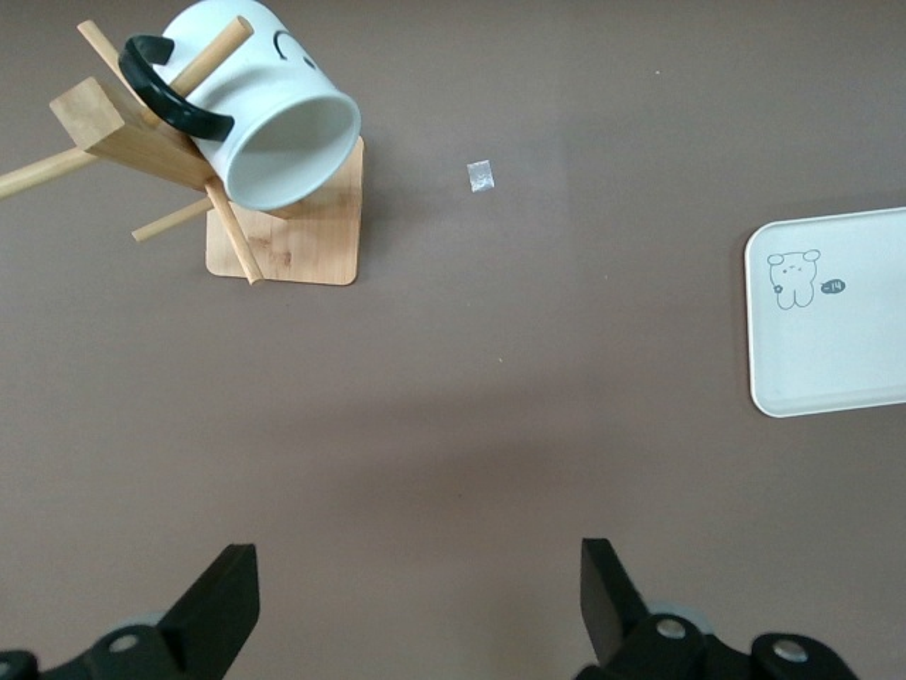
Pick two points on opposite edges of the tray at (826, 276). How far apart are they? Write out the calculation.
Actual size ≈ 21.8 cm
Edge pixels: (824, 217), (833, 410)
Size in the image = √((833 - 824)² + (410 - 217)²) = 193 px
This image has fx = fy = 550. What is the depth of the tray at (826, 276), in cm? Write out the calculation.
Distance = focal length · actual size / size in the image = 550 · 21.8 / 193 = 62.1 cm
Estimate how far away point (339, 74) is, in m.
0.568
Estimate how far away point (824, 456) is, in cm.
63.5
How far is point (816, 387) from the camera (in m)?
0.622
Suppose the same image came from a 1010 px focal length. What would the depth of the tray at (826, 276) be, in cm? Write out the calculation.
Distance = focal length · actual size / size in the image = 1010 · 21.8 / 193 = 114.1 cm
